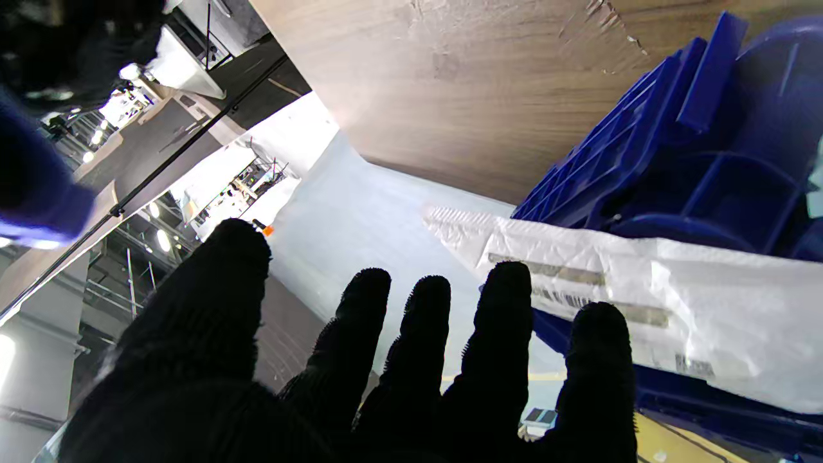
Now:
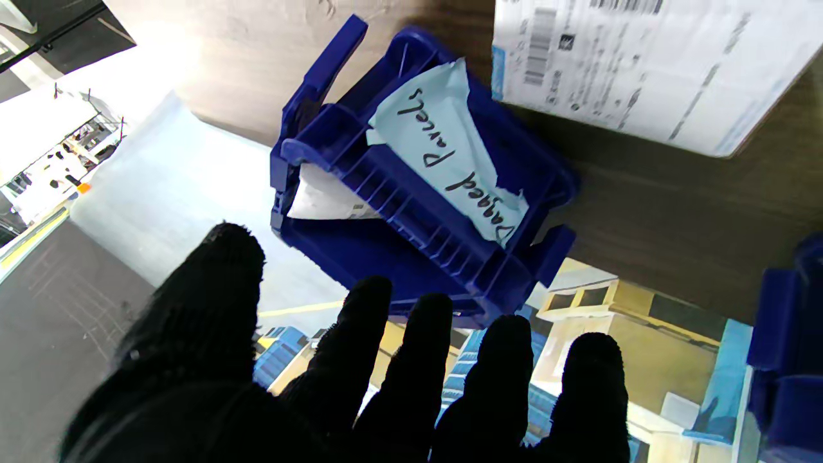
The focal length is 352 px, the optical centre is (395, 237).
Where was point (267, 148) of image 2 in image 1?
[446, 185]
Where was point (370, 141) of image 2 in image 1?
[817, 209]
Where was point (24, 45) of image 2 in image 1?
[217, 109]
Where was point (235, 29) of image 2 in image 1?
[440, 66]
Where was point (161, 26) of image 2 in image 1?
[348, 76]
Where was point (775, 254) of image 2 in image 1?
out of view
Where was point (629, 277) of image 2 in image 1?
out of view
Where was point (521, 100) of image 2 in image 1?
out of view
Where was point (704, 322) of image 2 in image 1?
out of view
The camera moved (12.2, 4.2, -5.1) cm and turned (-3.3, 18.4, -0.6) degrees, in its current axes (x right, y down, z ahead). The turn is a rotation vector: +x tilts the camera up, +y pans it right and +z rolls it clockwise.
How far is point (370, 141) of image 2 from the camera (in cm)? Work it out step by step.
Match in image 1: (817, 209)
Lens distortion: too large to triangulate
Estimated depth ≈ 21.7 cm
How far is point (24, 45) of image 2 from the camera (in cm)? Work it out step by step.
Match in image 1: (217, 109)
Lens distortion: too large to triangulate
Estimated depth ≈ 118.1 cm
